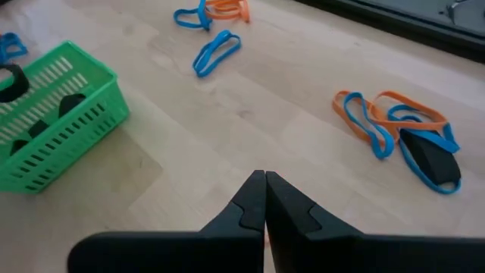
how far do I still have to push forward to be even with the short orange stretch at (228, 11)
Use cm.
31.1
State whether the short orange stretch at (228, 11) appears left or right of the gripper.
left
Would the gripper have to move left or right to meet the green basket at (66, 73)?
left
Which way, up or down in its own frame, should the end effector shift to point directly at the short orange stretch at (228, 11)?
up
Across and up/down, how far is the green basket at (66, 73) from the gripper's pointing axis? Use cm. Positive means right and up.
(-22.6, 2.6)
